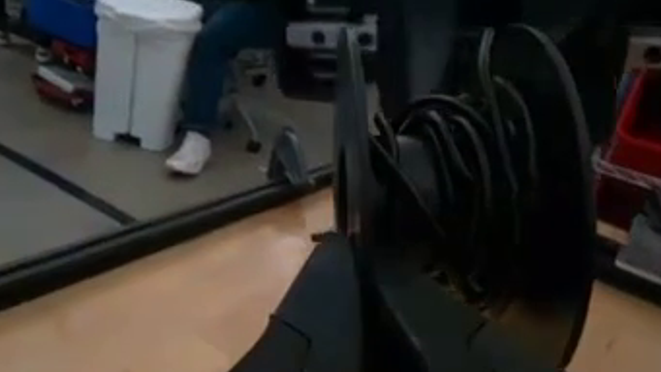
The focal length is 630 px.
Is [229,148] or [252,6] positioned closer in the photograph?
[252,6]

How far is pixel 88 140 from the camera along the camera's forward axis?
2763 mm

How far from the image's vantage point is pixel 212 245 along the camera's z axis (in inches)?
19.72

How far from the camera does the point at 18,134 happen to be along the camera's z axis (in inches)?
104.41

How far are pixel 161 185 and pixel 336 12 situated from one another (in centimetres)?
234.0

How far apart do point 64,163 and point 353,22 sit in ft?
8.131

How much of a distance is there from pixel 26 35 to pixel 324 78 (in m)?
3.638

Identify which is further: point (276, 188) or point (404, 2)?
point (276, 188)

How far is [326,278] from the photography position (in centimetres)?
8.9

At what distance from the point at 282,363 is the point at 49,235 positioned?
2091 mm

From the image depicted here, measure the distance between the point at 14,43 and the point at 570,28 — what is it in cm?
439.7

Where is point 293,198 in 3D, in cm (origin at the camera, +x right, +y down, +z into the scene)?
(-3.6, 1.2, 61.3)

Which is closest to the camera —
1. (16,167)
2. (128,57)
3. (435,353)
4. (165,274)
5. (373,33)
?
(435,353)

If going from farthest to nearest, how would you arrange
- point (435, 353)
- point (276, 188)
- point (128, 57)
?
point (128, 57) > point (276, 188) > point (435, 353)

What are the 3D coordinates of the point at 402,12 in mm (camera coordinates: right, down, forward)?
(24, -58, 209)

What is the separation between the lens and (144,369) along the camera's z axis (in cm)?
35.1

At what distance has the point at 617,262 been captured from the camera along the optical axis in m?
0.597

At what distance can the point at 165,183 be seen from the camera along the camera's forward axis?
8.258 feet

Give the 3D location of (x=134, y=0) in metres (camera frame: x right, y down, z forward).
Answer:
(-0.826, -0.780, 2.586)

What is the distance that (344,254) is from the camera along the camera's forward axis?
0.325 feet

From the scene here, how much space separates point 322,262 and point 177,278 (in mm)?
369

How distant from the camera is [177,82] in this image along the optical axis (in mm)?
2705

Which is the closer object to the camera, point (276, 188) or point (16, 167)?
point (276, 188)
